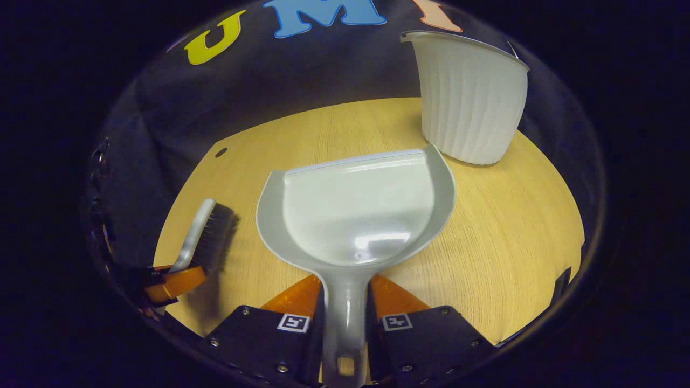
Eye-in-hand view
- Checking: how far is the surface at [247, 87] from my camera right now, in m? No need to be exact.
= 0.38
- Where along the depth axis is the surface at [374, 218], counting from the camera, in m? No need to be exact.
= 0.16
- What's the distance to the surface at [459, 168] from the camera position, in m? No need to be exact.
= 0.23
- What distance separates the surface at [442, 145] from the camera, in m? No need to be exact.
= 0.25
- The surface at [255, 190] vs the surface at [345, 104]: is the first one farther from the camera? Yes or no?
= no
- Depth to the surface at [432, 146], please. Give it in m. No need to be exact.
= 0.16
